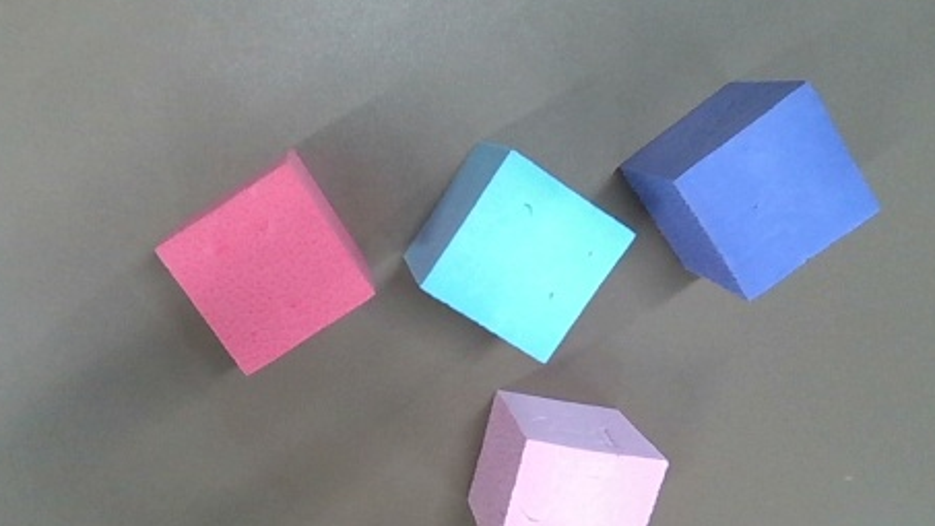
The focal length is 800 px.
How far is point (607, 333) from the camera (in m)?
0.37
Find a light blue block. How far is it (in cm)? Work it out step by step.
Position in the image: (517, 250)
Endpoints: (471, 317), (560, 183)
Span in the image = sqrt((560 - 471)^2 + (317 - 183)^2) = 161 px
Physical span ≈ 6.0 cm
Distance from the camera = focal length * physical span / span in the image = 800 * 6.0 / 161 = 29.8 cm
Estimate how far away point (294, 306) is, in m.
0.30
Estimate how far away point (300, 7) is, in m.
0.32
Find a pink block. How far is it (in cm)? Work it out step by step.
Position in the image: (269, 265)
Endpoints: (225, 201), (316, 331)
Span in the image = sqrt((316 - 225)^2 + (331 - 201)^2) = 159 px
Physical span ≈ 5.9 cm
Distance from the camera = focal length * physical span / span in the image = 800 * 5.9 / 159 = 29.7 cm
